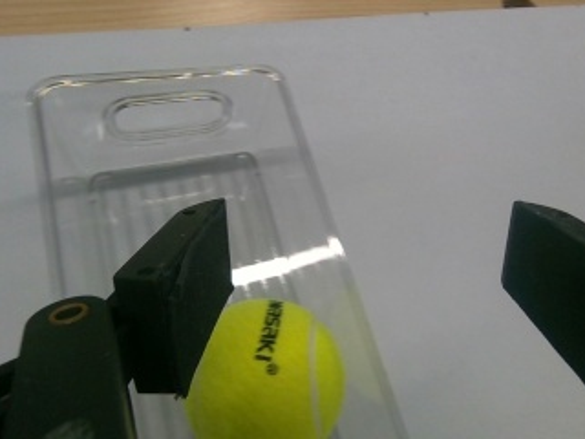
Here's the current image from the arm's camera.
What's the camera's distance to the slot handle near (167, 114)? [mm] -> Around 253 millimetres.
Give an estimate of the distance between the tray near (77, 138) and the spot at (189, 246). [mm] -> Roughly 184 millimetres in a straight line.
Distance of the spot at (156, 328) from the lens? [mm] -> About 72 millimetres.
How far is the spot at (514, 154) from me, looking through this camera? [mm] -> About 297 millimetres.
